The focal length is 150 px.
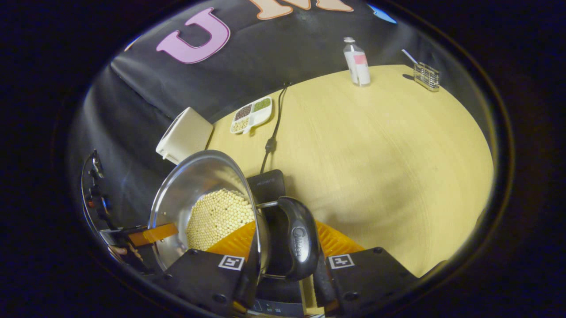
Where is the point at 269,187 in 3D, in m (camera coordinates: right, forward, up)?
(-0.020, 0.202, -0.040)

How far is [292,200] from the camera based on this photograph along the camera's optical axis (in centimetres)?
11.5

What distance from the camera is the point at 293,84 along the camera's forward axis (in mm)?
456

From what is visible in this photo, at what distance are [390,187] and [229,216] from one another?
0.257 metres

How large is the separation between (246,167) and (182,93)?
1.485 ft

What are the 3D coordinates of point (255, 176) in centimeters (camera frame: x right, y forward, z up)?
(-4.5, 22.7, -2.5)

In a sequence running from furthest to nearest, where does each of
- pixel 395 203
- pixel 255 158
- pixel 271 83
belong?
pixel 271 83
pixel 255 158
pixel 395 203

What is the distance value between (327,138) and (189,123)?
0.435m

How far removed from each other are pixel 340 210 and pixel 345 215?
0.012m

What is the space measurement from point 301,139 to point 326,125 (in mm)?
67

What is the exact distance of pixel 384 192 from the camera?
0.591 feet

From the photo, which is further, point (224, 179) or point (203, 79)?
point (203, 79)

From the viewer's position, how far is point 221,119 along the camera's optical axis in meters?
0.535

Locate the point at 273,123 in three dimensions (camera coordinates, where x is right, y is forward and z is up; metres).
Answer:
(-0.027, 0.375, 0.123)

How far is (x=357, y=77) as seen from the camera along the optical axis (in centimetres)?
28.9

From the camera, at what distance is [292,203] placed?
11.2 centimetres

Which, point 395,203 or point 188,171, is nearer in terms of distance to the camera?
point 395,203

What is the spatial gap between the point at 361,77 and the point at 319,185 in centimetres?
34.9

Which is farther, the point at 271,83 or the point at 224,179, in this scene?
the point at 271,83

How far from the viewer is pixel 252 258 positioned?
0.075 meters

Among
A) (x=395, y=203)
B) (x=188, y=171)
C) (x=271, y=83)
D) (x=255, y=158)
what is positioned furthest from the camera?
(x=271, y=83)

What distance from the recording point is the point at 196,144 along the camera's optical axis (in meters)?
0.416

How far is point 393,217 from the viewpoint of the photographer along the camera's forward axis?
152mm
